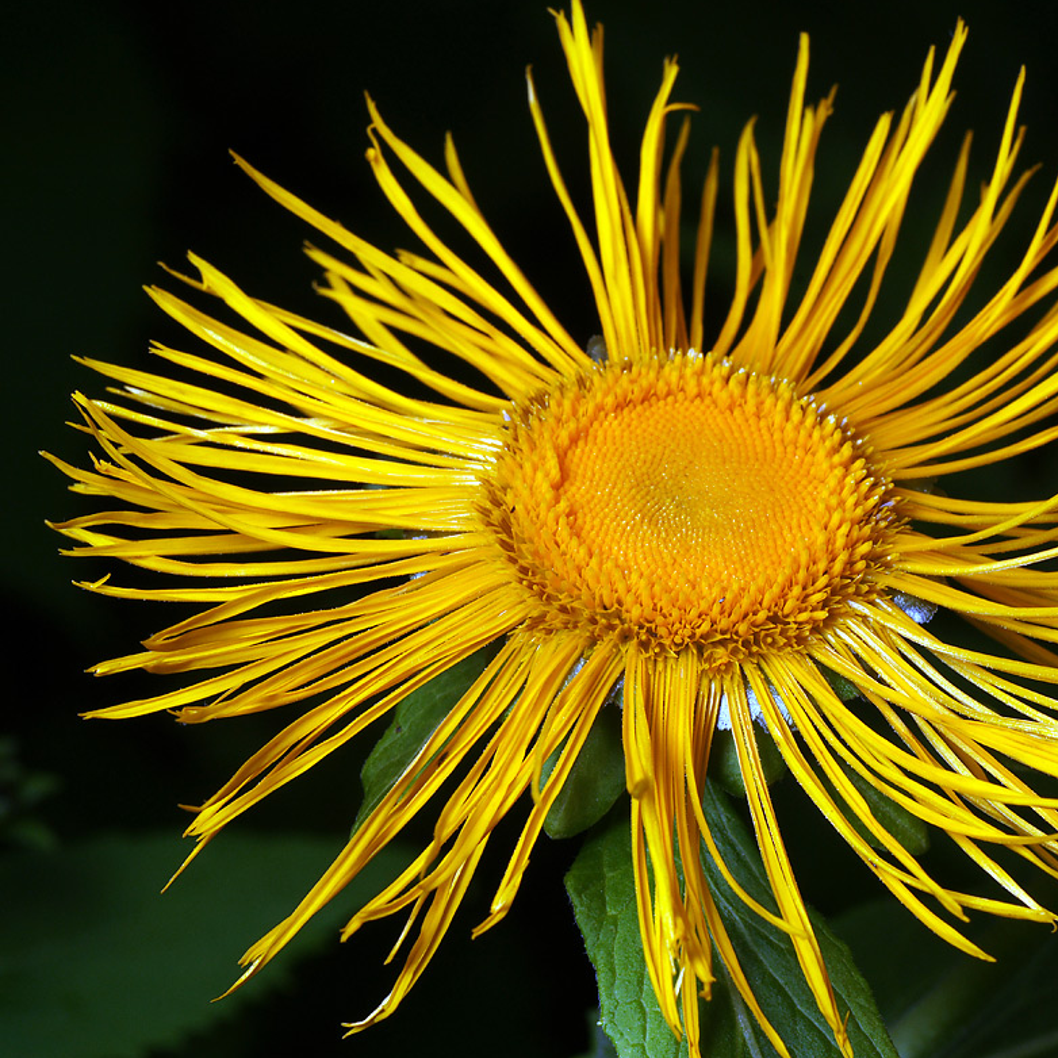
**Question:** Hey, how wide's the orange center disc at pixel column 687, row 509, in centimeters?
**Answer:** about 2.6 centimeters

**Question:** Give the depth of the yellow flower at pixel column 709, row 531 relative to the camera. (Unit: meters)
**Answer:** about 0.132 meters

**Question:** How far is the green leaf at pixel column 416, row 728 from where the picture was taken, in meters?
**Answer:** about 0.124 meters

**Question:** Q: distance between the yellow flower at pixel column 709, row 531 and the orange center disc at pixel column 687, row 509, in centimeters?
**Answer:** about 0.2 centimeters

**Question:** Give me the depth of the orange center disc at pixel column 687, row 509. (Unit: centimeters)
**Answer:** about 13.2 centimeters

